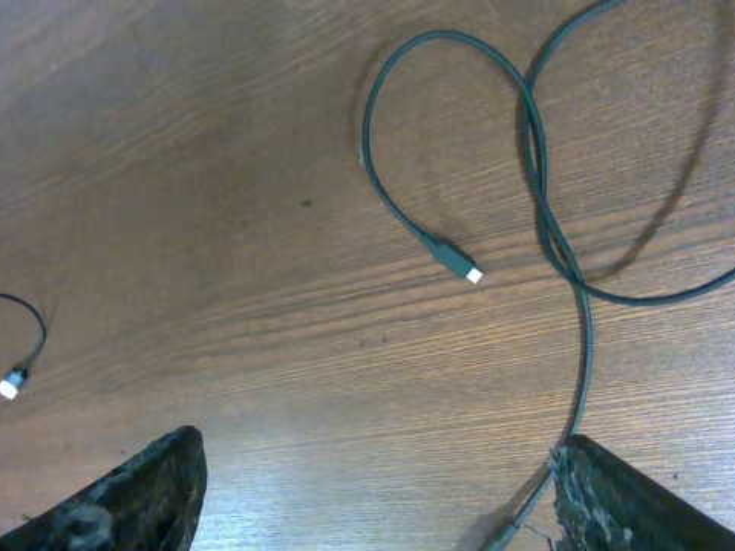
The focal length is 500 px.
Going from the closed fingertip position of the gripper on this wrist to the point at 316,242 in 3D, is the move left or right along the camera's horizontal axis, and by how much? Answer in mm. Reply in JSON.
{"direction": "left", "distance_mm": 36}

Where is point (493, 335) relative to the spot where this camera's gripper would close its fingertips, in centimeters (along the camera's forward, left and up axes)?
(18.4, -6.8, 0.0)

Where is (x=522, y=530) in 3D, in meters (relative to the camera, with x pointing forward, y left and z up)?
(0.277, -0.088, -0.144)

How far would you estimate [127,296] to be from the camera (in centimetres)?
40.1

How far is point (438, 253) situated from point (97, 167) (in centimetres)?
29.8

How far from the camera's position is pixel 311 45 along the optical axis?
1.056 ft

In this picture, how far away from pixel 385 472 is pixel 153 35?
35.6 cm

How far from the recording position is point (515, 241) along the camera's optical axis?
27.2 centimetres

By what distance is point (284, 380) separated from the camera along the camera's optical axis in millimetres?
342

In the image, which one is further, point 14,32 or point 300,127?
point 14,32

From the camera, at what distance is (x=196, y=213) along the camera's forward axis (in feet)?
1.207

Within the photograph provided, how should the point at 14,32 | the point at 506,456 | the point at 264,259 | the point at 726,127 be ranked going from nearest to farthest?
the point at 726,127 → the point at 506,456 → the point at 264,259 → the point at 14,32

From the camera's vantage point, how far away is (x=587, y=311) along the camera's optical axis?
0.256m

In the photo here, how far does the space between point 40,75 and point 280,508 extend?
41.2 centimetres

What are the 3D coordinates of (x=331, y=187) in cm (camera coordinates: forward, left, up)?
(32.0, 2.3, 5.6)

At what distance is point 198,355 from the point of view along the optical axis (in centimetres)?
37.3

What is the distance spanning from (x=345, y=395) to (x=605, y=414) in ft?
0.506

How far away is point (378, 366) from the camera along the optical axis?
1.020ft

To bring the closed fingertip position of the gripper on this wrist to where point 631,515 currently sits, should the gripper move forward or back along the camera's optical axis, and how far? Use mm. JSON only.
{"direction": "back", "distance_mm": 28}

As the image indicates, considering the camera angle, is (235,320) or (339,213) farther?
(235,320)

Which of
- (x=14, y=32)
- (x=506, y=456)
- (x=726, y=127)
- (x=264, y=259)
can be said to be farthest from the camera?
(x=14, y=32)

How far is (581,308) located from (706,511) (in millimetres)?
116

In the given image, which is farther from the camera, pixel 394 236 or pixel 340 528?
pixel 340 528

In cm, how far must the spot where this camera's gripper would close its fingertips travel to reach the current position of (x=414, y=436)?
21.9

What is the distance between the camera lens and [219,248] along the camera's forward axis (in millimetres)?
360

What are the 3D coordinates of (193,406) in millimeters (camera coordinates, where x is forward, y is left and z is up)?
(377, 130, -98)

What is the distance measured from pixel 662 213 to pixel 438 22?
0.163m
